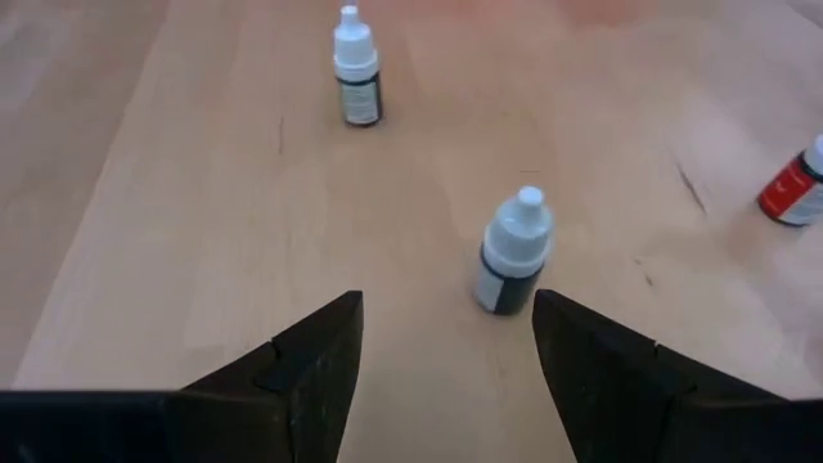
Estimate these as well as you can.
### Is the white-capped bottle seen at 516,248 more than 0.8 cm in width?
yes

